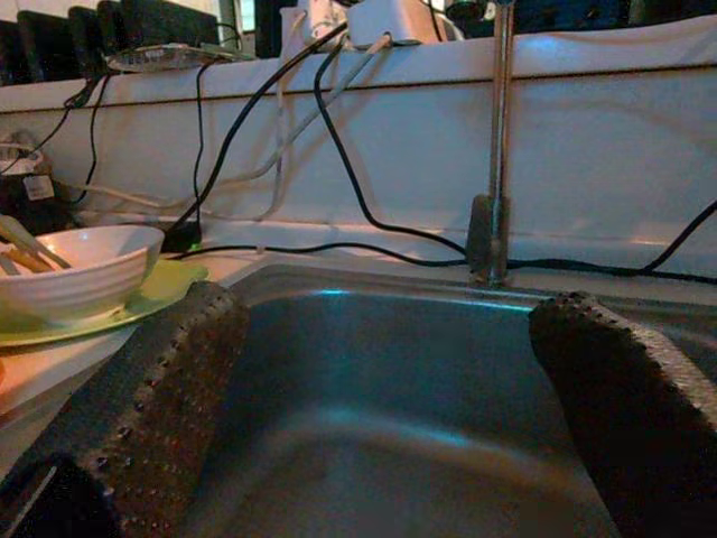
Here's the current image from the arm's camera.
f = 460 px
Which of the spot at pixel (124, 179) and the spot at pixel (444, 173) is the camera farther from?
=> the spot at pixel (124, 179)
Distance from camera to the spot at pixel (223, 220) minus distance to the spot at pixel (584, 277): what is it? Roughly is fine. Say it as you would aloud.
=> seventeen centimetres
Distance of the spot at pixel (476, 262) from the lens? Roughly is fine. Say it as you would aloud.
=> forty-four centimetres
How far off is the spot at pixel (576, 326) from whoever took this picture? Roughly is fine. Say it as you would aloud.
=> nine centimetres
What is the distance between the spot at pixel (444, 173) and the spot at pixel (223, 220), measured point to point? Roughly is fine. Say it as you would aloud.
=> thirty-one centimetres
